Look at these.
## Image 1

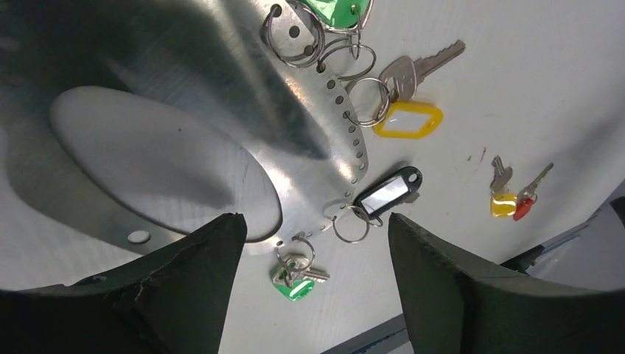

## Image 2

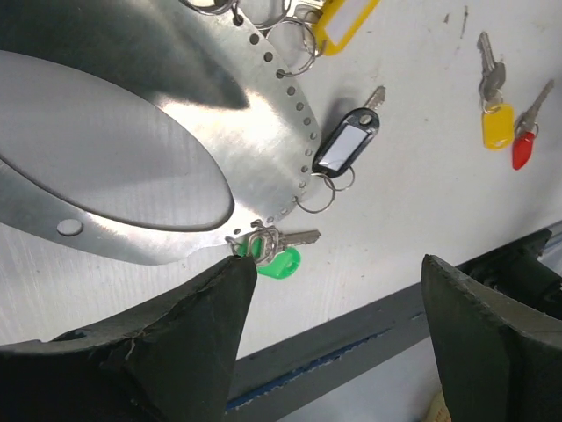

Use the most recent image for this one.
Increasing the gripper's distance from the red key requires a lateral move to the left.
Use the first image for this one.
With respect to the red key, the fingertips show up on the left side of the frame.
